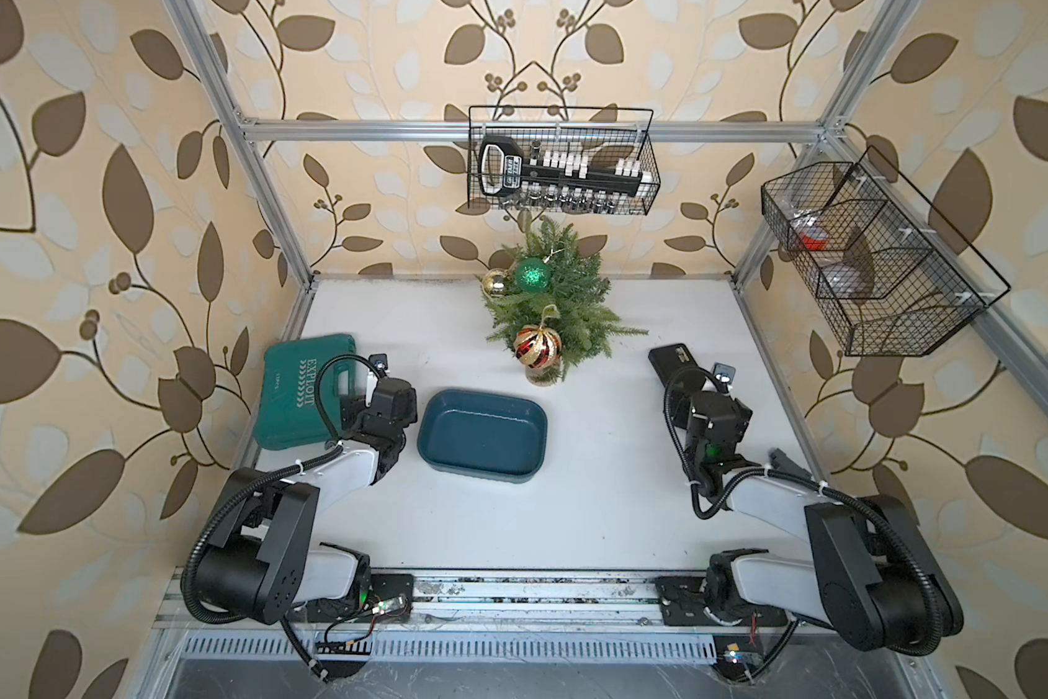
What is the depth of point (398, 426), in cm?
74.1
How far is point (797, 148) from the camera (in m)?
0.981
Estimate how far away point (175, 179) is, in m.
0.788
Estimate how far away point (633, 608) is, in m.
0.758
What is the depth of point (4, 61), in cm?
51.6
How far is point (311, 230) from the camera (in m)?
1.162
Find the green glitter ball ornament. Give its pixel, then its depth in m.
(533, 275), 0.718 m
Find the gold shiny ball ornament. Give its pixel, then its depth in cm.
(496, 283), 79.8 cm
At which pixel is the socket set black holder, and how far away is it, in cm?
(502, 170), 86.8 cm
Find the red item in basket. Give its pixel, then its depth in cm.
(813, 238), 82.7 cm
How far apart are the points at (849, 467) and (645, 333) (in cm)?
48.7
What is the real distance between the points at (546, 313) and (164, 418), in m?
0.656
